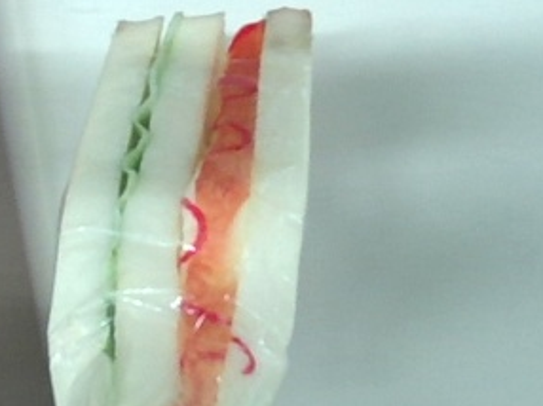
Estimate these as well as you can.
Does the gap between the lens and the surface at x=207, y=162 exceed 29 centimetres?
nope

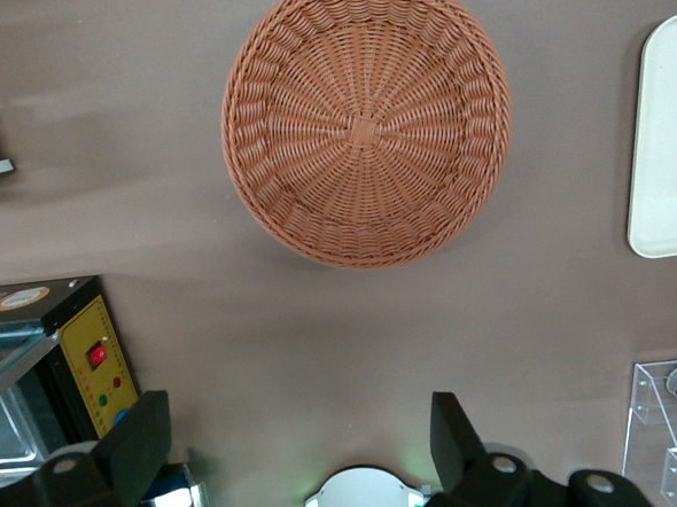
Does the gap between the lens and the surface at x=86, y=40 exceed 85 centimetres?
nope

